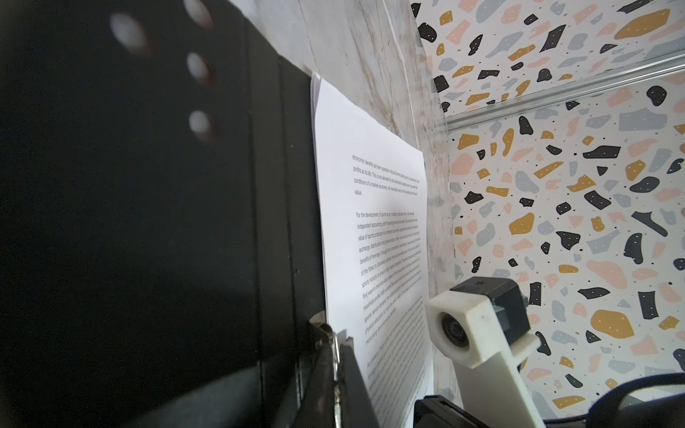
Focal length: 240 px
Input: Less than 25 mm between the lens and the spot at (155, 87)? (Y/N)
Output: N
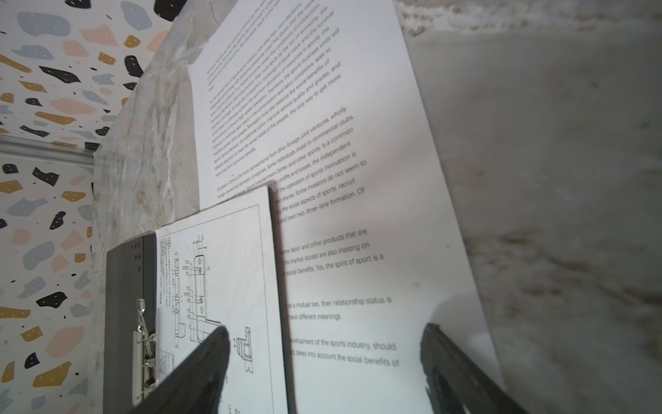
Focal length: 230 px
Input: Less than 100 mm between the lens and the spot at (160, 296)? (Y/N)
Output: N
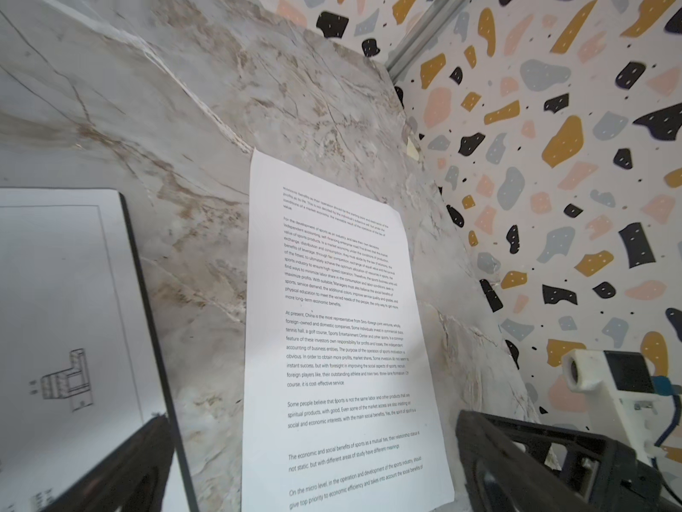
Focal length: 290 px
Input: Less than 350 mm between the lens and the spot at (22, 149)? (Y/N)
Output: Y
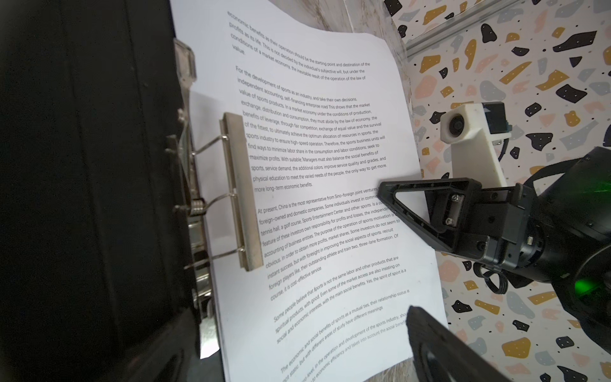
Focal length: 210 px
Input: Less than 1000 mm between the lens and the spot at (409, 61)? (Y/N)
Output: Y
